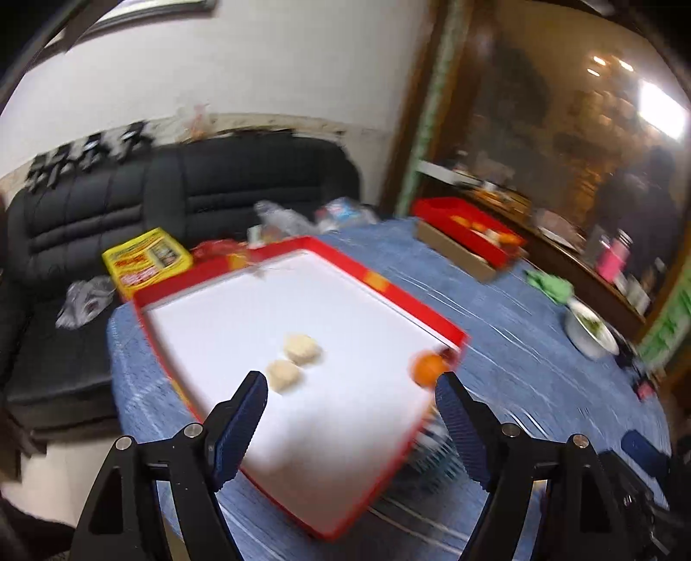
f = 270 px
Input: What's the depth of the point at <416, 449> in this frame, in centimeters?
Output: Estimated at 19.2 cm.
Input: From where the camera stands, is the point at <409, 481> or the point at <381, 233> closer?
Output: I'd say the point at <409, 481>.
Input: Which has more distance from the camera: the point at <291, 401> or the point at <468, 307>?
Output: The point at <468, 307> is deeper.
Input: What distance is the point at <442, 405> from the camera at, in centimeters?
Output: Approximately 10.0 cm.
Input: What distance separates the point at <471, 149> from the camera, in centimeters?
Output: Around 110.0 cm.
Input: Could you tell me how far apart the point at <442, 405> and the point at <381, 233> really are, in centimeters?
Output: About 46.9 cm apart.
